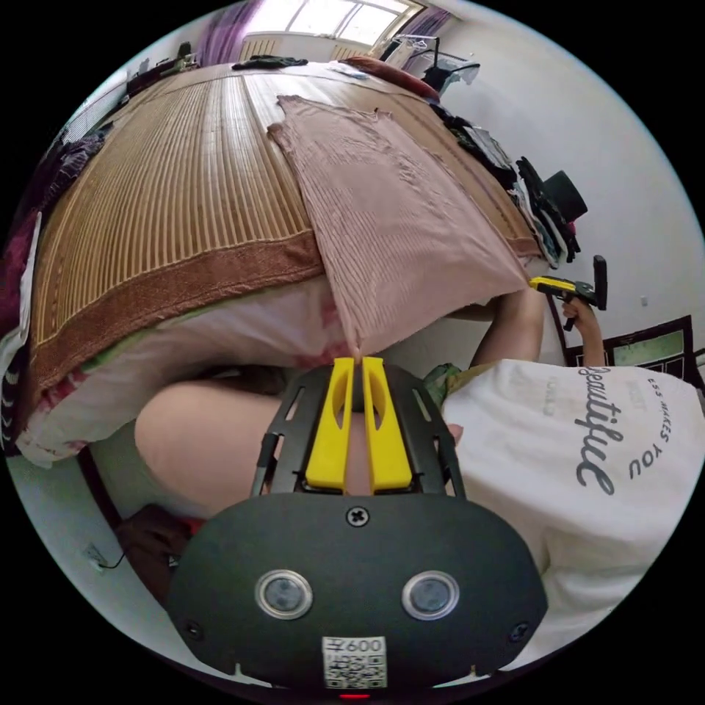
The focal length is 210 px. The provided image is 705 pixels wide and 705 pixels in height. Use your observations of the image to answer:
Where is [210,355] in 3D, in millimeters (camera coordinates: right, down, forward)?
(-226, -7, 270)

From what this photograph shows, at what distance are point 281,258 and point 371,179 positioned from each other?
11.26 inches

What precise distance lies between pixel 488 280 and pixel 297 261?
537 mm

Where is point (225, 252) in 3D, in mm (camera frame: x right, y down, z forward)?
(-186, -152, 234)

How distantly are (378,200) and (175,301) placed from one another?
15.47 inches

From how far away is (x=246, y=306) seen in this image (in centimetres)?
25.0

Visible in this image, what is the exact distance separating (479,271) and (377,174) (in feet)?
1.17

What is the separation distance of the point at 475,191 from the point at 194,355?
3.157 feet

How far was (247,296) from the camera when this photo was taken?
0.810ft

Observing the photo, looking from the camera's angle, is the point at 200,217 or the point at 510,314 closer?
the point at 200,217

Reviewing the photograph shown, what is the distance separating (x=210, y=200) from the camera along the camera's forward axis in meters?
0.23

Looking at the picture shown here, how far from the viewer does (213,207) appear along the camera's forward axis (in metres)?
0.23

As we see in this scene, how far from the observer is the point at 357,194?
1.057 ft

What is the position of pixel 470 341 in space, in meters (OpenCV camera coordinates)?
(0.800, -0.137, 1.338)

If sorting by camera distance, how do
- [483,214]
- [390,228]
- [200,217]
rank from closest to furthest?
[200,217] < [390,228] < [483,214]

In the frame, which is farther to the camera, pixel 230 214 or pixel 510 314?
pixel 510 314

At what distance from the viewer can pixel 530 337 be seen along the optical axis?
0.49 meters

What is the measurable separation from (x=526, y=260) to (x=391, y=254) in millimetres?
717

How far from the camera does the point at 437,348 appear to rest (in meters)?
1.23

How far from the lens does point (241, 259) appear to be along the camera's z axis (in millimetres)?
243

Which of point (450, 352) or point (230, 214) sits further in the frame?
point (450, 352)

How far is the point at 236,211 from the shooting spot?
24.4 cm

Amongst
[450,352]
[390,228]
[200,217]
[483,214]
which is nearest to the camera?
[200,217]
